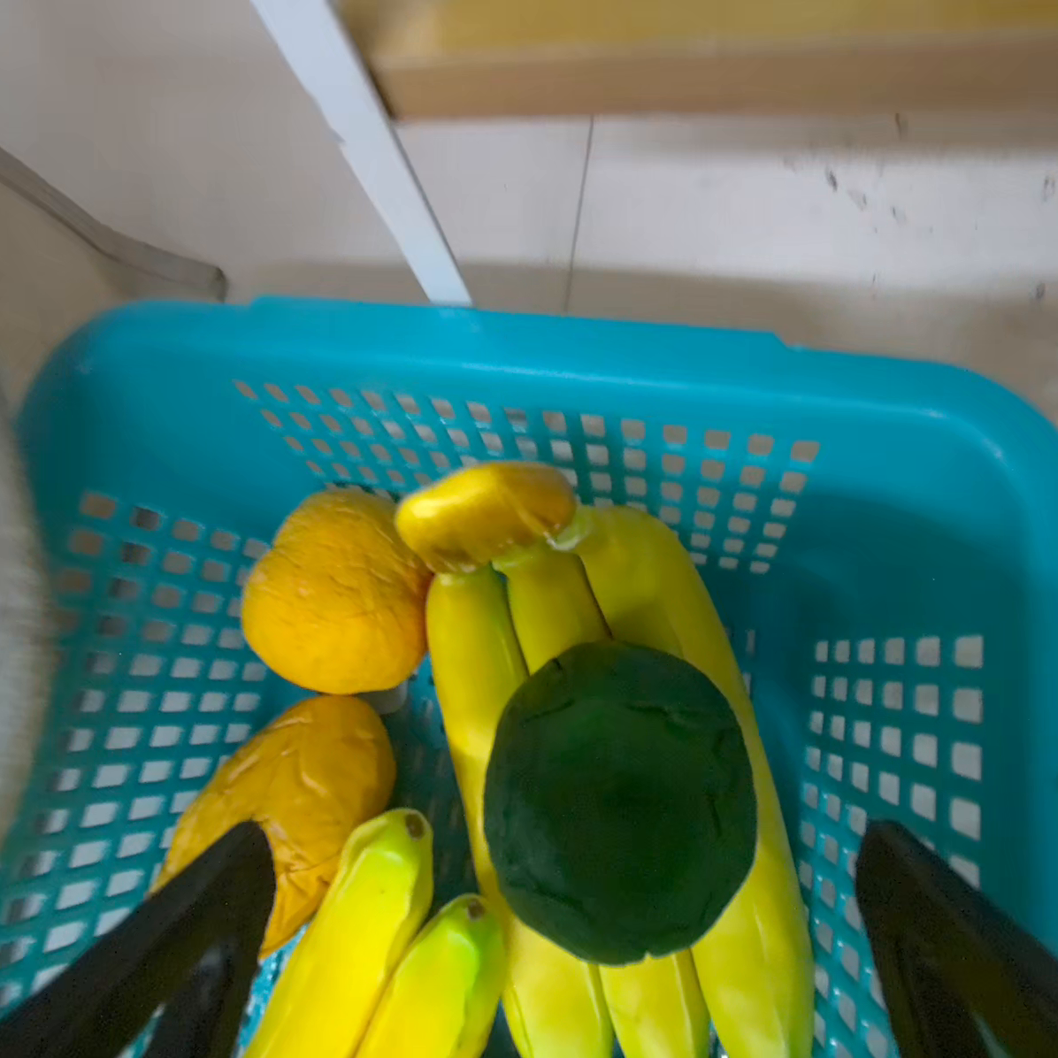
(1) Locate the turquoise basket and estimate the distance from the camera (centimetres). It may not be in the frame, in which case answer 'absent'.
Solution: (525,346), 14.3cm
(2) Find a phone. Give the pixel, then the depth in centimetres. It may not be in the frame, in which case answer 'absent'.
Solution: absent
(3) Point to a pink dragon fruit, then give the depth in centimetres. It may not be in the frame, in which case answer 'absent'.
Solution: absent
